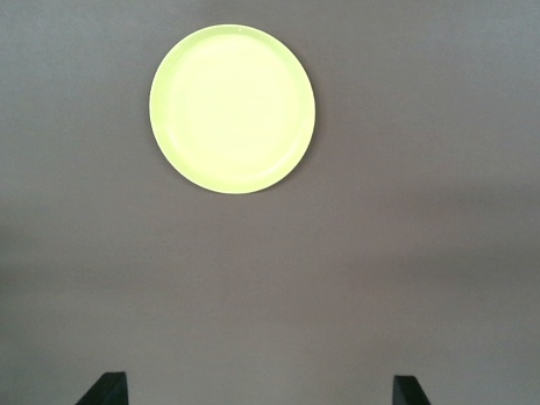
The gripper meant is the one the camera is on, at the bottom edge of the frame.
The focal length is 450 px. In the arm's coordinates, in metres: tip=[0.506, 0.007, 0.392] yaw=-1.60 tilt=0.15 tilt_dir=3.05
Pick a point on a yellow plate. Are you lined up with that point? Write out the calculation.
Yellow plate: pixel (231, 93)
Where the gripper would land: (285, 185)
Offset right in the image ≈ -0.059 m
Offset up in the image ≈ 0.107 m
Image right, in the arm's axes = (cos(yaw), sin(yaw)) = (cos(-1.60), sin(-1.60)) = (-0.029, -1.000)
Image up, in the arm's axes = (-sin(yaw), cos(yaw)) = (1.000, -0.029)
Move = offset right * image right + offset up * image up = -0.059 * (-0.029, -1.000) + 0.107 * (1.000, -0.029) = (0.109, 0.056) m
New position = tip + move = (0.506, 0.007) + (0.109, 0.056) = (0.615, 0.063) m
Distance to move = sqrt(0.109^2 + 0.056^2) = 0.123 m
Lined up (within 0.02 m)? 0.123 >= 0.02, so no
